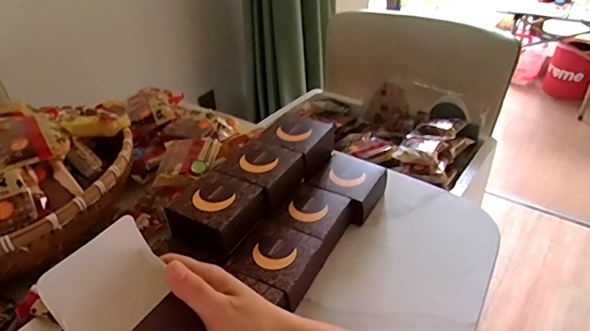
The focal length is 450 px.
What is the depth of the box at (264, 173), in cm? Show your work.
Endpoints: (239, 150), (293, 190)
True span ~ 9.0 cm
Span in the image = sqrt((293 - 239)**2 + (190 - 150)**2) = 67 px
Depth = focal length * true span / span in the image = 450 * 9.0 / 67 = 60.4 cm
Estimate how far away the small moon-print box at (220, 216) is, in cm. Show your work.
Endpoints: (238, 178), (179, 243)
True span ~ 10.7 cm
Span in the image = sqrt((238 - 179)**2 + (243 - 178)**2) = 88 px
Depth = focal length * true span / span in the image = 450 * 10.7 / 88 = 54.7 cm
